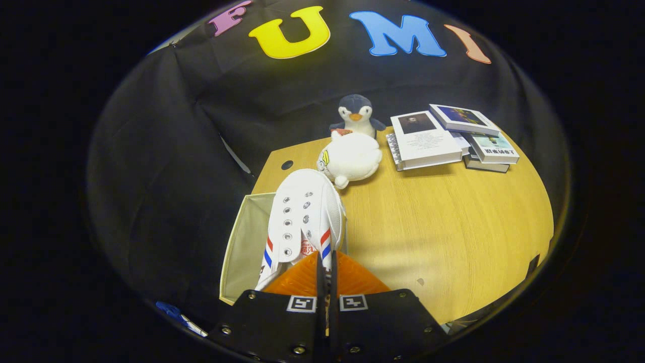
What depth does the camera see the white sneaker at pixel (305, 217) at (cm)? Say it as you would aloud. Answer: sixteen centimetres
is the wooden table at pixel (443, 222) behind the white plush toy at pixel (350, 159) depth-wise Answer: no
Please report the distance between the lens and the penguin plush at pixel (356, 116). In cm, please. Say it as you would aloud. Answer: forty-four centimetres
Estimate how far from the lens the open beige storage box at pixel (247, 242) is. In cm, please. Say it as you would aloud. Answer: twenty-nine centimetres
